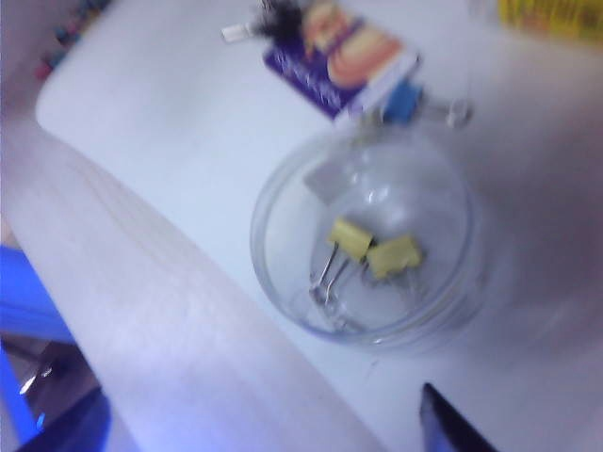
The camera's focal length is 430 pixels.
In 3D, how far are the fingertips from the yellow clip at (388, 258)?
14.2 centimeters
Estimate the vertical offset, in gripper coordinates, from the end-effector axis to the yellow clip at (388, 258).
down: 5.2 centimeters
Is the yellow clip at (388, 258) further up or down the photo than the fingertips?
up
